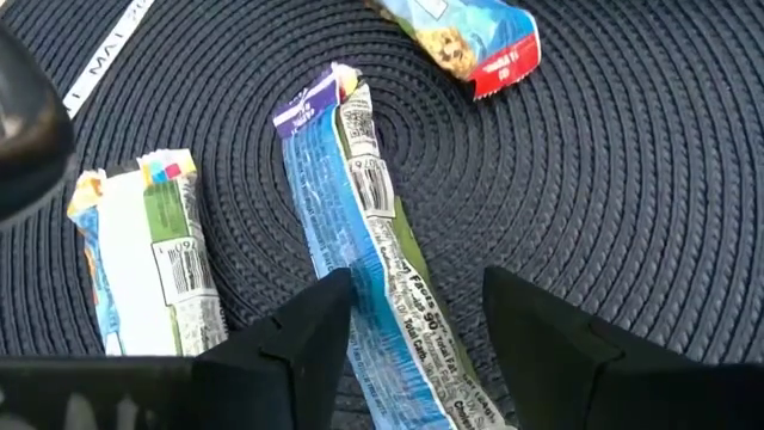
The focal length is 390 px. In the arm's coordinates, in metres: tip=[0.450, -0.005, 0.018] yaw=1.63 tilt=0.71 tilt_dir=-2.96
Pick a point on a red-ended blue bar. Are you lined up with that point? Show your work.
Red-ended blue bar: pixel (470, 35)
Spot straight below the gripper: (420, 286)
Offset right in the picture ≈ 0.020 m
Offset up in the picture ≈ 0.081 m
Picture right, in the arm's axes = (cos(yaw), sin(yaw)) = (cos(1.63), sin(1.63)) = (-0.059, 0.998)
Picture up, in the arm's axes = (-sin(yaw), cos(yaw)) = (-0.998, -0.059)
Move = offset right × picture right + offset up × picture up = 0.020 × (-0.059, 0.998) + 0.081 × (-0.998, -0.059) = (-0.082, 0.015) m
Goal = tip + move = (0.450, -0.005) + (-0.082, 0.015) = (0.368, 0.010) m
Distance to move = √((-0.082)² + 0.015²) = 0.083 m
Lined up (within 0.02 m)? 0.083 ≥ 0.02, so no
